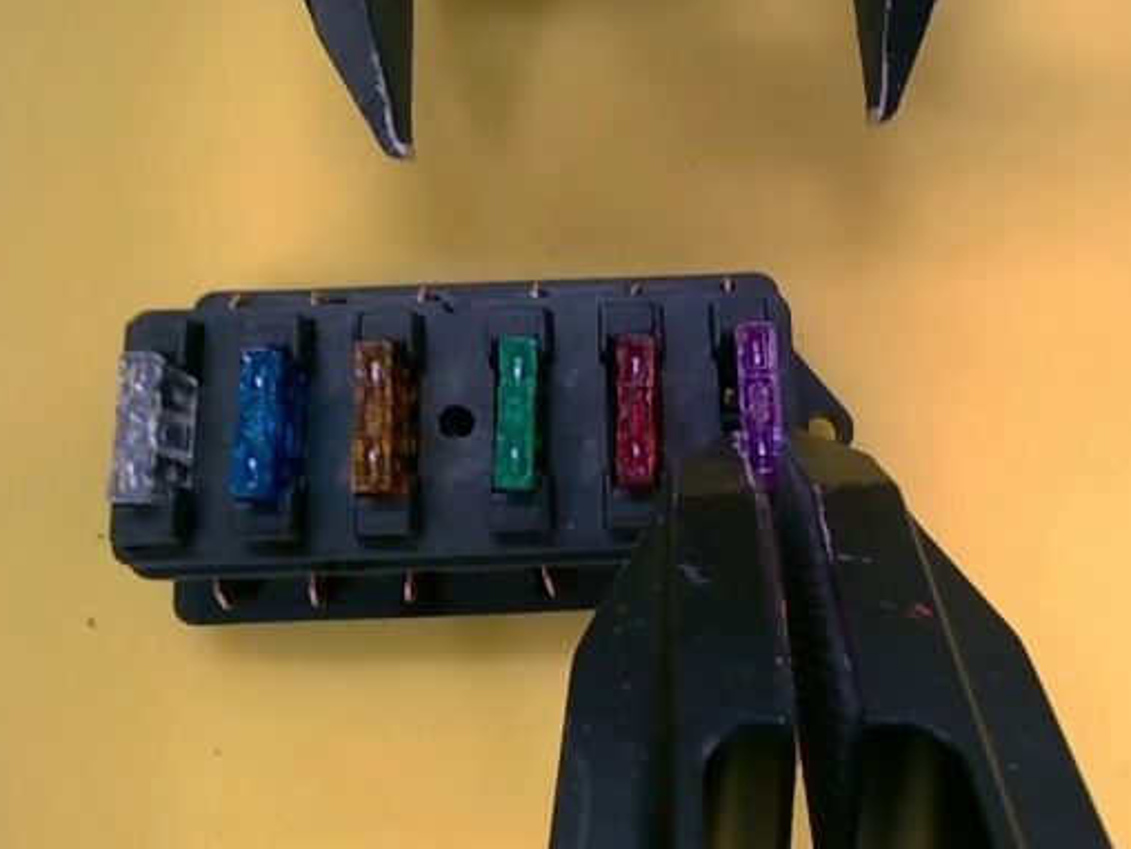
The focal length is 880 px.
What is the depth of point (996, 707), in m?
0.062
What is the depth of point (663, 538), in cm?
7.5
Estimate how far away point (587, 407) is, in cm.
12.1
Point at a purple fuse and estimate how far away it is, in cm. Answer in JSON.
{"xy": [756, 341], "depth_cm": 11.6}
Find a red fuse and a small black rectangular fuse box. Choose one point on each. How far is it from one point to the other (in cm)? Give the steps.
Red fuse: at (636, 354), depth: about 12.0 cm
Small black rectangular fuse box: at (454, 403), depth: about 12.0 cm
Difference across the image: about 2.6 cm
Depth difference = 12.0 - 12.0 = 0.0 cm
Straight-line distance = sqrt(difference across the image^2 + depth difference^2) = sqrt(2.6^2 + 0.0^2) = 2.6 cm
